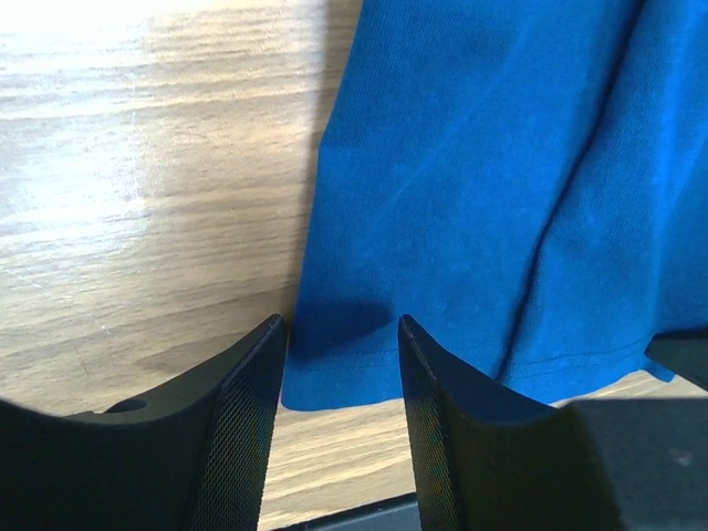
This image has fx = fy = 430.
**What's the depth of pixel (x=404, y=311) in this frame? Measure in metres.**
0.161m

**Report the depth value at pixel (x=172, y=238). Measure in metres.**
0.128m

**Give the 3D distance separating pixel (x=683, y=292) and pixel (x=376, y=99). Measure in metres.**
0.166m

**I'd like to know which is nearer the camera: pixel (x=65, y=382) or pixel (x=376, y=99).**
Pixel (x=376, y=99)

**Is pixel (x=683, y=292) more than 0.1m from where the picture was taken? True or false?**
True

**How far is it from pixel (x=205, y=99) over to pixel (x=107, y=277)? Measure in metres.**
0.060m

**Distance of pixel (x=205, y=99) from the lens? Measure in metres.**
0.113m

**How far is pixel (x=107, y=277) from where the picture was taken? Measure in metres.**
0.129m

